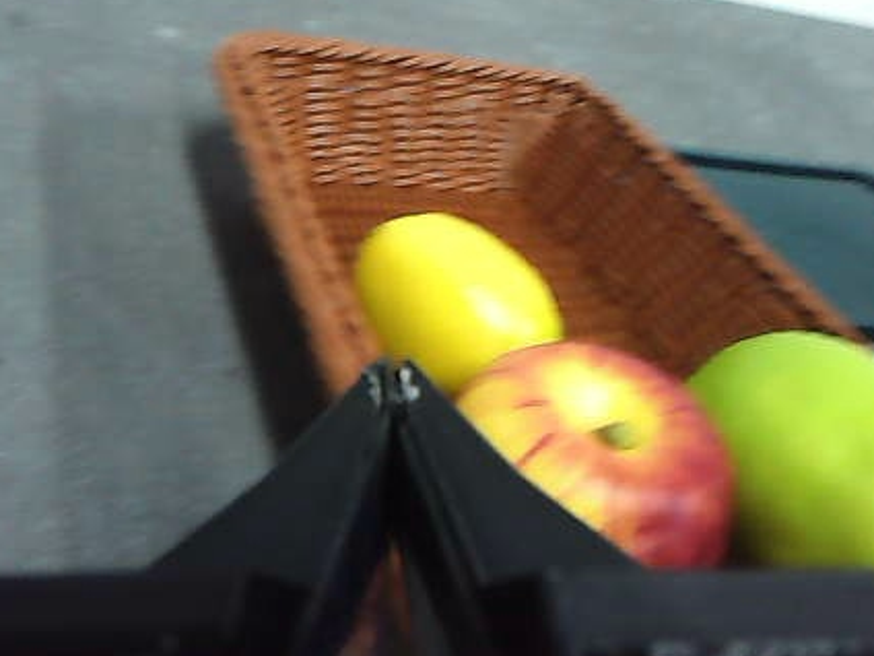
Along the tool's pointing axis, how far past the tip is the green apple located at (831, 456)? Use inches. 3.7
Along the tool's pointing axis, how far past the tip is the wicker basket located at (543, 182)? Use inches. 12.6
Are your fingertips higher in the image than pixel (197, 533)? yes
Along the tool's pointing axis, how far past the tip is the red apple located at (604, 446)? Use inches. 3.0
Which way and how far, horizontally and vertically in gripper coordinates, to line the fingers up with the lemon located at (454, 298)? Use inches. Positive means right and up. (0.7, -2.1)
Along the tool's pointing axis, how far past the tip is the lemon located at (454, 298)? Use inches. 5.8
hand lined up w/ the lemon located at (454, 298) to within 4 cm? no
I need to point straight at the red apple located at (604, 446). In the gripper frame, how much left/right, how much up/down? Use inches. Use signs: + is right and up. (1.9, -2.2)
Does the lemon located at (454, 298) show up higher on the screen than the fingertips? yes
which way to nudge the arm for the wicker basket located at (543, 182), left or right right
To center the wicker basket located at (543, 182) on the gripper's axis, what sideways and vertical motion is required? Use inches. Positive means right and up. (2.8, -3.0)
